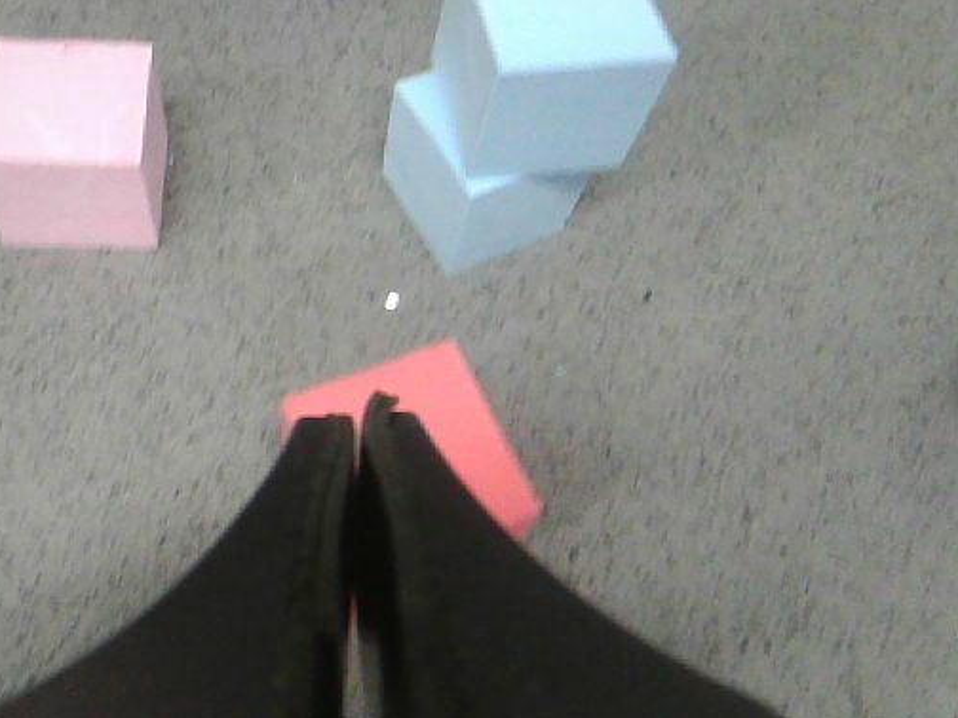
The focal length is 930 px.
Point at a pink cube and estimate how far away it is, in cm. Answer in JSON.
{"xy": [63, 158], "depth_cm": 33.4}
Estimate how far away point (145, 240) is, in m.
0.380
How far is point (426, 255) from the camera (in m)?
0.393
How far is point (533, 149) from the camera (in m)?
0.327
